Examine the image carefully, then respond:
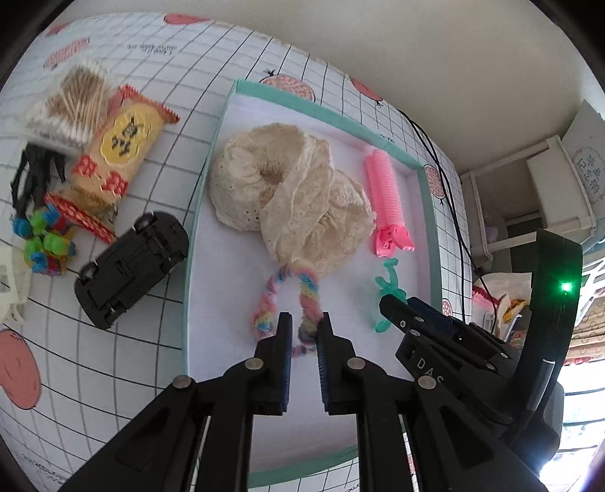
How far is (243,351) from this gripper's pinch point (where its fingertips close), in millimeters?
45

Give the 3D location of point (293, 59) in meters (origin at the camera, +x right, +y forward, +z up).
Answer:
(-0.010, 0.213, 0.253)

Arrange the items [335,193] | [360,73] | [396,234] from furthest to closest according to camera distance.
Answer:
[360,73]
[396,234]
[335,193]

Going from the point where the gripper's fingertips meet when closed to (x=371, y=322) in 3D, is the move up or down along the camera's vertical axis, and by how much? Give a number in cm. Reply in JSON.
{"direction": "down", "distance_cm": 2.0}

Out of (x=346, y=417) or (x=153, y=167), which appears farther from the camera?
(x=346, y=417)

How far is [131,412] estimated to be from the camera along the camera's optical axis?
3.68 inches

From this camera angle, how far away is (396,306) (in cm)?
16.6

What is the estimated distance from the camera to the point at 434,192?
301 mm

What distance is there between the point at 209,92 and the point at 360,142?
156mm

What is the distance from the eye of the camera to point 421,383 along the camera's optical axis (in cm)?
6.3

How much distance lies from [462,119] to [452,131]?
0.043 meters

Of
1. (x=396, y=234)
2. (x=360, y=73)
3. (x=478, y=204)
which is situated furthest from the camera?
(x=478, y=204)

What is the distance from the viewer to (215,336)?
131mm

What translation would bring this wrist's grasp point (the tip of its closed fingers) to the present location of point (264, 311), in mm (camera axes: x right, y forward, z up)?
(-23, 11, 3)

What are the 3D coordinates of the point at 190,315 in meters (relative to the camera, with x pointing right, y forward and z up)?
(-0.067, 0.125, -0.033)

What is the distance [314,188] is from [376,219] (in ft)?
0.316

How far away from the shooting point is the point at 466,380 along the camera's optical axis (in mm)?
77

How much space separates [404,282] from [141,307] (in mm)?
229

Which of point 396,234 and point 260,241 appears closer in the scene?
point 260,241

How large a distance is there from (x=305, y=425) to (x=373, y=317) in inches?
4.27

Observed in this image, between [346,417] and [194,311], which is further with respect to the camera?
[346,417]

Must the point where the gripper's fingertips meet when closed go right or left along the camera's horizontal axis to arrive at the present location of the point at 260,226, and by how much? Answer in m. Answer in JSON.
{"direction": "left", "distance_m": 0.026}

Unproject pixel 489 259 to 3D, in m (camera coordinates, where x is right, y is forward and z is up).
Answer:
(0.401, 0.377, 0.000)

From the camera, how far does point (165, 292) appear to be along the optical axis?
0.403 feet

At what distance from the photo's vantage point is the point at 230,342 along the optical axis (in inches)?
5.30

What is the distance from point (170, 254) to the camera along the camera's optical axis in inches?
4.25

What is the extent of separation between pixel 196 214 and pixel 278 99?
0.412 ft
